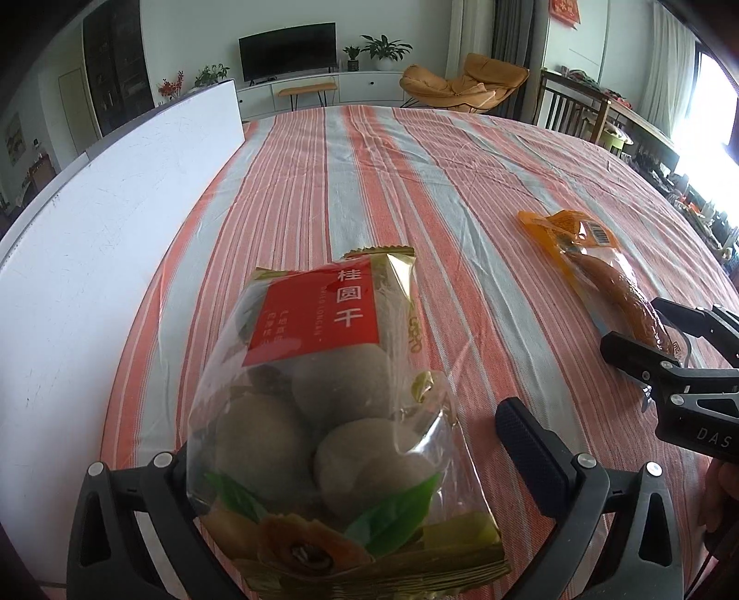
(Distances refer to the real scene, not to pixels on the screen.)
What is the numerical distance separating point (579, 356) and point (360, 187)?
198 millimetres

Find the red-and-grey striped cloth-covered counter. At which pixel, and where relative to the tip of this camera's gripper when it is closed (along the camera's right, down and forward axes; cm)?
(462,194), offset (7.4, -13.6, 8.2)

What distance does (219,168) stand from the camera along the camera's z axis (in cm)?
25.4

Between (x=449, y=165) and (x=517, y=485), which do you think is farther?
(x=449, y=165)

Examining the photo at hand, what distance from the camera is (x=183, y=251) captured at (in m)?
0.173

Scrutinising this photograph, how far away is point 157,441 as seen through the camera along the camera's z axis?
0.316ft

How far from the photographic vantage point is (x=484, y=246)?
17.3 cm

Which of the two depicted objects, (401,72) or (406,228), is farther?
(401,72)

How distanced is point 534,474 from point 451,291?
0.102 metres

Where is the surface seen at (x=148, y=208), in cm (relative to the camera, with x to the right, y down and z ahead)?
(-16.1, -7.8, 14.5)

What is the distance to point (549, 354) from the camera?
12.6cm

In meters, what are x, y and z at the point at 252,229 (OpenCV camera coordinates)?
(-0.086, -0.063, 0.184)

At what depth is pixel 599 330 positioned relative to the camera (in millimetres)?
134

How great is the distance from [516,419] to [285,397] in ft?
0.254

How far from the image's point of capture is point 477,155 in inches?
10.51

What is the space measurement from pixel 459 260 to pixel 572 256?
86 mm

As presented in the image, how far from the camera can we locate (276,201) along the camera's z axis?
206 millimetres

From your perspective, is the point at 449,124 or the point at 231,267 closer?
the point at 231,267
